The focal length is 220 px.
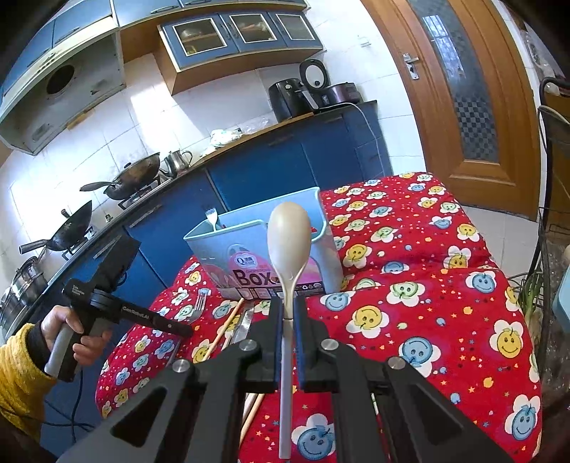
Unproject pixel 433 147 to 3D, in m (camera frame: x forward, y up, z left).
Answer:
(1.059, 0.639, -0.949)

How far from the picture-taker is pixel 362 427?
39mm

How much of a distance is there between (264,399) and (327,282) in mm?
145

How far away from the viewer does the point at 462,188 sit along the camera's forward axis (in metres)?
1.033

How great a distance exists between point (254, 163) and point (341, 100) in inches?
32.94

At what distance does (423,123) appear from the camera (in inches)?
39.74

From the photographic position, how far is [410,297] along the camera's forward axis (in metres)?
0.186

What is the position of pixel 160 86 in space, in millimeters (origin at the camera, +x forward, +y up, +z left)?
(903, 995, 776)

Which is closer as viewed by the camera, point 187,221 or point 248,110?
point 187,221

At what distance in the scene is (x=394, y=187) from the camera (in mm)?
398

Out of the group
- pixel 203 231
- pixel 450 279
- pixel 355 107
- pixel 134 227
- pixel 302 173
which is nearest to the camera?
pixel 450 279

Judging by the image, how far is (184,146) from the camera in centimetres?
111.2

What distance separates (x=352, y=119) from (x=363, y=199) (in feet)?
3.382

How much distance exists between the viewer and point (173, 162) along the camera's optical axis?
1025 mm

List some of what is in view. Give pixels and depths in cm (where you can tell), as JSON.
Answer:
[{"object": "wire rack", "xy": [549, 249]}, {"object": "beige spoon", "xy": [288, 234], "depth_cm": 12.9}, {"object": "box", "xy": [232, 245], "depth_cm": 24.9}]

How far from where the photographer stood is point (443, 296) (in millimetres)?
166

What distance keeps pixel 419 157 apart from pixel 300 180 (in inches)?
36.24

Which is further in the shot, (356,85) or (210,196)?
(356,85)
